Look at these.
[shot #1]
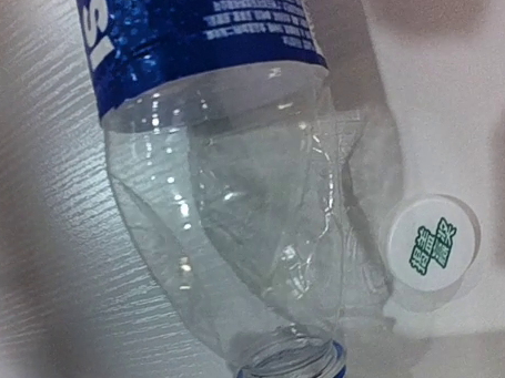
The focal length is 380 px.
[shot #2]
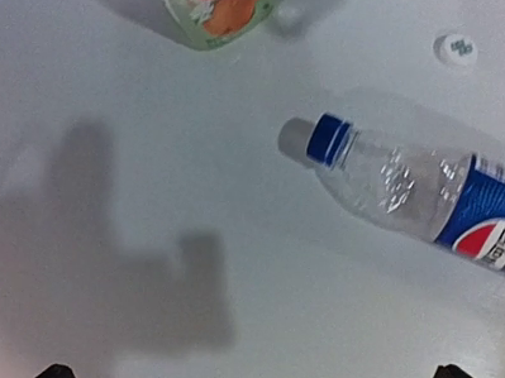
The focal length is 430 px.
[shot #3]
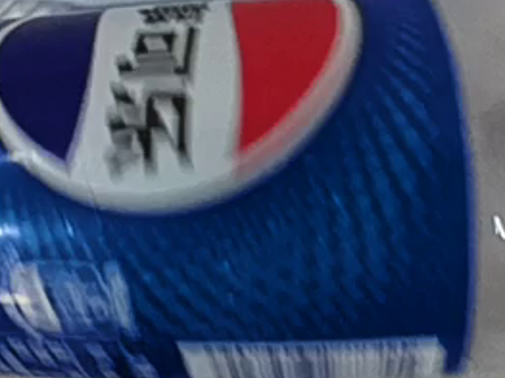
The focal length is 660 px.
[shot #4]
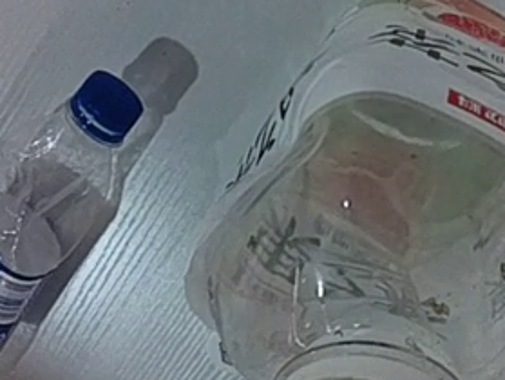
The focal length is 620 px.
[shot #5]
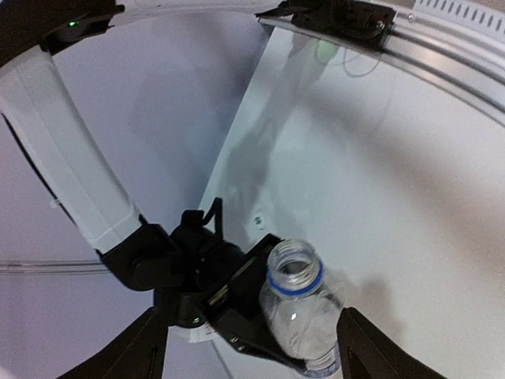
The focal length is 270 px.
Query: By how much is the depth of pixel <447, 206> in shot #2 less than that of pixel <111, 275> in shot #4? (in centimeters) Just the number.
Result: 10.7
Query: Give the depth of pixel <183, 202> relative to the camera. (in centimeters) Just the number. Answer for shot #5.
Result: 72.0
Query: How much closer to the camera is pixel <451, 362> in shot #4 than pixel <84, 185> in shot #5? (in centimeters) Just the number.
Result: 9.7
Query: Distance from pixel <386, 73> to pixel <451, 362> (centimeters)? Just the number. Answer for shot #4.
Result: 7.4
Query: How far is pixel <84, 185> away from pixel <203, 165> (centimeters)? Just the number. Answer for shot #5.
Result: 48.9
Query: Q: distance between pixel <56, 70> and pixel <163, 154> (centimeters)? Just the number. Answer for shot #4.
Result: 7.4
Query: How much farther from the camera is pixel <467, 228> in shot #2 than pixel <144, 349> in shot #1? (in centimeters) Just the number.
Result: 9.3
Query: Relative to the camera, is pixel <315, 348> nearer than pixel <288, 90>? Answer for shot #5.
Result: Yep
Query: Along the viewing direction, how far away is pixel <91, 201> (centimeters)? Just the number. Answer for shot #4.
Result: 32.5
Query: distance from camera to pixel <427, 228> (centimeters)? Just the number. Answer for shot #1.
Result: 11.1
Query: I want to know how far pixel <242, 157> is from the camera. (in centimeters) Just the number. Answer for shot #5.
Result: 53.5
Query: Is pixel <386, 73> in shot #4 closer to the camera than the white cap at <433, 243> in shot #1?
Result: Nope
